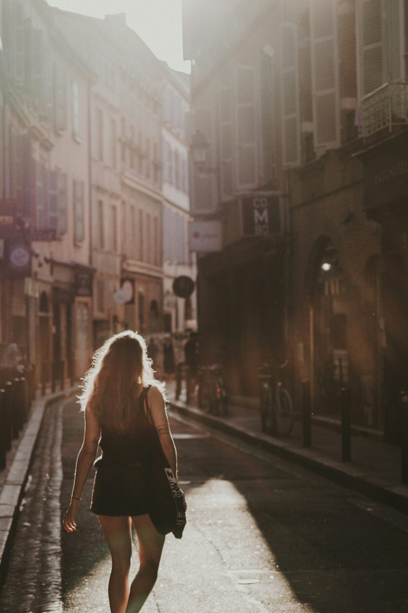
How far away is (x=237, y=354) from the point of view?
2746cm

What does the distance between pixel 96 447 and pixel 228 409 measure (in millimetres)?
17244

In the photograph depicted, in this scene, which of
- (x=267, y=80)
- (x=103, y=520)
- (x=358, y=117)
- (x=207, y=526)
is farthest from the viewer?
(x=267, y=80)

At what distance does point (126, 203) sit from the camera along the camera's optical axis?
172ft

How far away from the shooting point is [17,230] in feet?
63.6

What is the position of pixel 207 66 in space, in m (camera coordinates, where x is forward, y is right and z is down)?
(30.25, 0.09, -6.46)

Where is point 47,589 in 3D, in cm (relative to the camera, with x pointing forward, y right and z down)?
(733, -102, 184)

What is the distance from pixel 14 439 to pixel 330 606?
1100 cm

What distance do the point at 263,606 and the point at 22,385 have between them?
1347 centimetres

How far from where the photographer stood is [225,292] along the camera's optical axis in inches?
1134

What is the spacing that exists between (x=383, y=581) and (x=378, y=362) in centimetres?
897

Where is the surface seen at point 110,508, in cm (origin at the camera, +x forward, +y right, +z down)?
(551, -46, 99)

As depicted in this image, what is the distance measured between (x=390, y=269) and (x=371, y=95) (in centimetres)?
239

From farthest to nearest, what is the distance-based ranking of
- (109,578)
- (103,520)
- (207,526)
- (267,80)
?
(267,80) → (207,526) → (109,578) → (103,520)

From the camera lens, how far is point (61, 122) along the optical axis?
1551 inches

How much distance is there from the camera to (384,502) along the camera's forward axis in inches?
421

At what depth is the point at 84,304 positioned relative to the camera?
149 ft

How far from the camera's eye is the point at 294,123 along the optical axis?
2015 cm

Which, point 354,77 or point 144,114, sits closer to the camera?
point 354,77

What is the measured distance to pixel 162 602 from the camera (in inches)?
272

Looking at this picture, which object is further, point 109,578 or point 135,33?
point 135,33

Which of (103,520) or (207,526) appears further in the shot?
(207,526)

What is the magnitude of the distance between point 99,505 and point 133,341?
839mm
